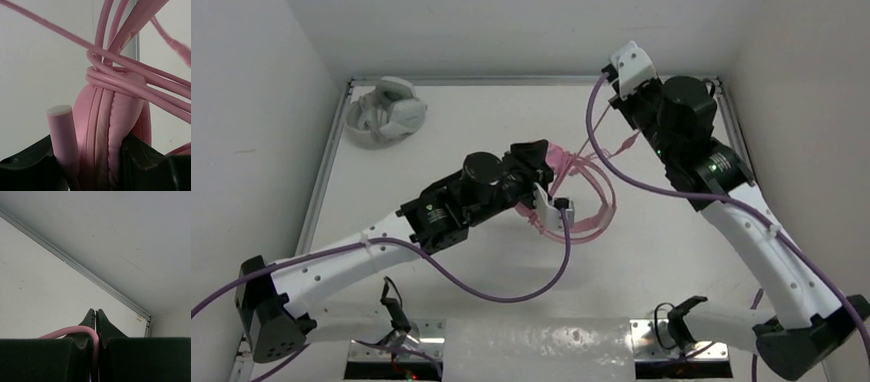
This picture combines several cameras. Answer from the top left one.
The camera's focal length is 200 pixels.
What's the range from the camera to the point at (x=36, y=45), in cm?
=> I'd say 67.0 centimeters.
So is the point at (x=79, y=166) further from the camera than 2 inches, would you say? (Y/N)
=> Y.
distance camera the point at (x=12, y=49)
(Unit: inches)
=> It's roughly 25.5 inches from the lens.
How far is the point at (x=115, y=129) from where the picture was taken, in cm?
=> That's 9.9 centimeters.
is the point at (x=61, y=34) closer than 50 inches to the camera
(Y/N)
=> Y.
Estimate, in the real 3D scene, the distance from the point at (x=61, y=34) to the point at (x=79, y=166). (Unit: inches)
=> My estimate is 25.9 inches.
